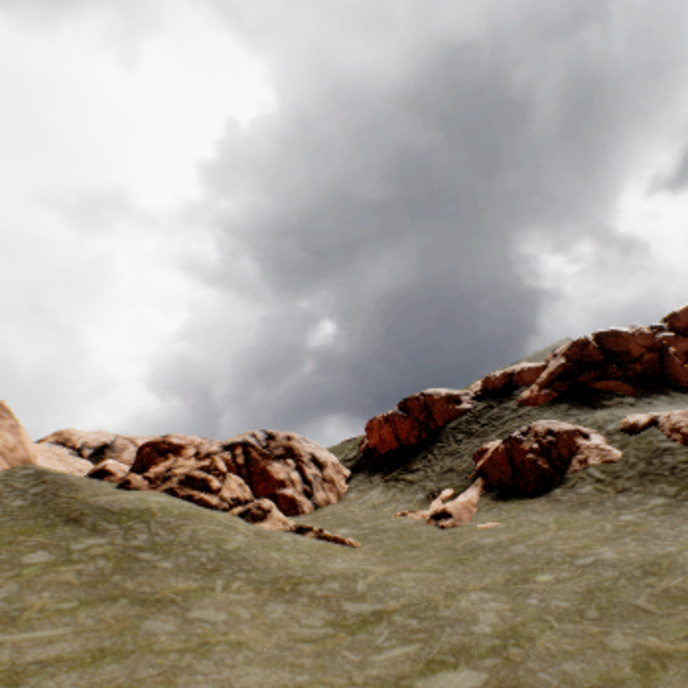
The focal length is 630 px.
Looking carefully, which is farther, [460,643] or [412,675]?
[460,643]

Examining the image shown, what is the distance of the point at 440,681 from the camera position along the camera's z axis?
42.3 ft

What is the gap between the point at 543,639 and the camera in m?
14.1

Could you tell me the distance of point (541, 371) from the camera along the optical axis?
4063cm

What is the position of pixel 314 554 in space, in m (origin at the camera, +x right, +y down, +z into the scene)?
(-0.93, 7.60, 22.25)

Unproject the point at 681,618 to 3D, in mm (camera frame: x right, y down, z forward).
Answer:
(8217, 6733, 14034)

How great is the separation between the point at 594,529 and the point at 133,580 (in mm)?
15846

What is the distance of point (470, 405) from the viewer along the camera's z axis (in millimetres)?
42871

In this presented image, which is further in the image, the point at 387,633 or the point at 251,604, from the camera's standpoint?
the point at 251,604

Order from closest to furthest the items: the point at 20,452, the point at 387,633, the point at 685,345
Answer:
the point at 387,633 < the point at 20,452 < the point at 685,345

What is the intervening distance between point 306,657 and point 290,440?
999 inches

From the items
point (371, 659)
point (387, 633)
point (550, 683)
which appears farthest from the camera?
point (387, 633)

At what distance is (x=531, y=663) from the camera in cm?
1310

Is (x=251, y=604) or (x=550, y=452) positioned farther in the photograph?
(x=550, y=452)

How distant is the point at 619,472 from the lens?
26.9m

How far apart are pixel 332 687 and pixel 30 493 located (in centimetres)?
1912

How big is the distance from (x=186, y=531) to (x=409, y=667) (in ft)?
37.1

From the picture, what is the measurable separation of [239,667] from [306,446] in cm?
2598

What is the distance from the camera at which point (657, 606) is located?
585 inches

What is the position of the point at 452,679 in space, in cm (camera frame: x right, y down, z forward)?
(235, 724, 1290)

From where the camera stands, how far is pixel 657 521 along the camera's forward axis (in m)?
21.6

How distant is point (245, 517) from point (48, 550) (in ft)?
26.5

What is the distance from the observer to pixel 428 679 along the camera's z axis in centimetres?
1303
